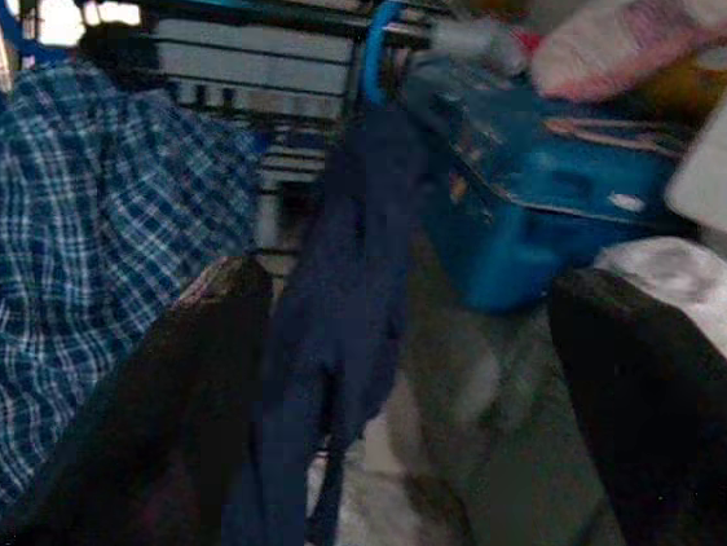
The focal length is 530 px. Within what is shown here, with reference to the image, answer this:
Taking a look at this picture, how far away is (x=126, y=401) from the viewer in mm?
60

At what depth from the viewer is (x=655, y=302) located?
3.12 inches

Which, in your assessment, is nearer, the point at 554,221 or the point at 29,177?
the point at 29,177

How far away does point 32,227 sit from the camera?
289 millimetres

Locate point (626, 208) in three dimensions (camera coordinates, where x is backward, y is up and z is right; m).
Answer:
(-0.659, 0.081, 0.333)

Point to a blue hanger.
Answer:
(378, 44)

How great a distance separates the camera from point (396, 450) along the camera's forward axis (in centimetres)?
103.6

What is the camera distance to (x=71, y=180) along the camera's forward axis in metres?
0.29

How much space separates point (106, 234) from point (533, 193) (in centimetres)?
49.1

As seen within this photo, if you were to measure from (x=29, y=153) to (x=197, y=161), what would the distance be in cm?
13.0

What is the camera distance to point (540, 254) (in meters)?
0.69

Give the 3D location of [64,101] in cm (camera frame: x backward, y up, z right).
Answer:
(-29.7, 9.8, -17.0)

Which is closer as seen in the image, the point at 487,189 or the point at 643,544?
the point at 643,544

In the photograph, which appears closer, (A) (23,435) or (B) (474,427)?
(A) (23,435)

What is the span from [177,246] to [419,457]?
0.81 metres

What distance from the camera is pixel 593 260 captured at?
2.262ft

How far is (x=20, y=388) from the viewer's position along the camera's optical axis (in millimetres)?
297

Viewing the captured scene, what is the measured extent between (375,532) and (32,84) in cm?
84.3
